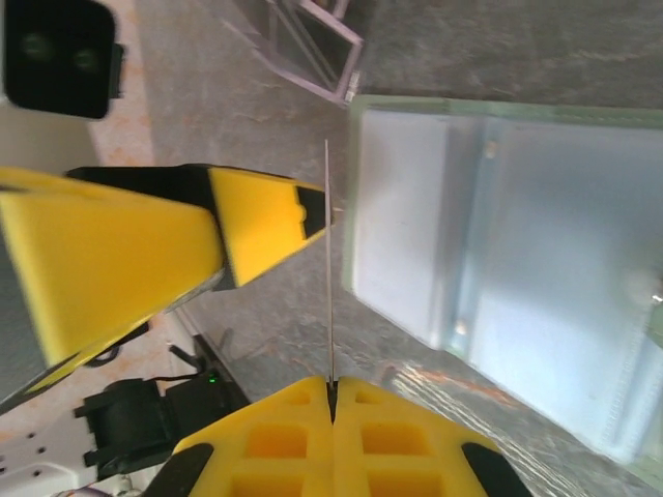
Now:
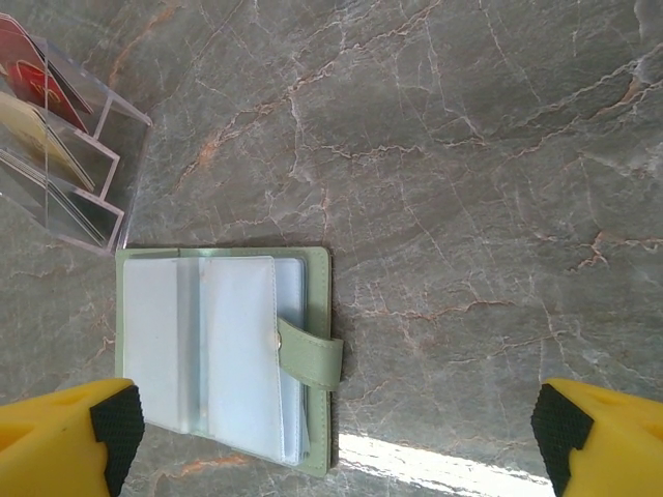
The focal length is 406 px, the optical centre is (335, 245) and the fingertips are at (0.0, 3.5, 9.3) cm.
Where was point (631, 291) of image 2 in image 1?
out of view
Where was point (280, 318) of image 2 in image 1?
out of view
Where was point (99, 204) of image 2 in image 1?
[333, 26]
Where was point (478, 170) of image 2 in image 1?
out of view
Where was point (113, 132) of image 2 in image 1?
out of view
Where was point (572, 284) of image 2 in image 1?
out of view
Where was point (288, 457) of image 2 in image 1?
[612, 448]
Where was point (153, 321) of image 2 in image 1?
[401, 201]
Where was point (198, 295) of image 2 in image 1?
[475, 175]
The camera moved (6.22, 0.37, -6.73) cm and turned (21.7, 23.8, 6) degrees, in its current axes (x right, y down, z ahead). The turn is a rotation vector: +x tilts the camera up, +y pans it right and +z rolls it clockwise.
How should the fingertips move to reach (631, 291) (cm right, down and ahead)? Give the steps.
Same point in image 1: out of view, so can't triangulate
Depth by eye ~ 13.0 cm
Right of the camera = (x - centre x) * depth / focal length = (631 - 335) * 13.0 / 406 = 9.5 cm
Down from the camera = (y - centre y) * depth / focal length = (291 - 245) * 13.0 / 406 = 1.5 cm
From the fingertips = (right, down, depth) - fingertips = (9.5, 1.5, 13.0) - (0.0, 3.5, 9.3) = (9.5, -2.0, 3.7) cm
Between the fingers? no
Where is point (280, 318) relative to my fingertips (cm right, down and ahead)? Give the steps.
Same point in image 1: out of view, so can't triangulate
Depth by eye ~ 17.9 cm
Right of the camera = (x - centre x) * depth / focal length = (280 - 335) * 17.9 / 406 = -2.4 cm
Down from the camera = (y - centre y) * depth / focal length = (318 - 245) * 17.9 / 406 = 3.2 cm
From the fingertips = (right, down, depth) - fingertips = (-2.4, 3.2, 17.9) - (0.0, 3.5, 9.3) = (-2.4, -0.3, 8.6) cm
Between the fingers? no
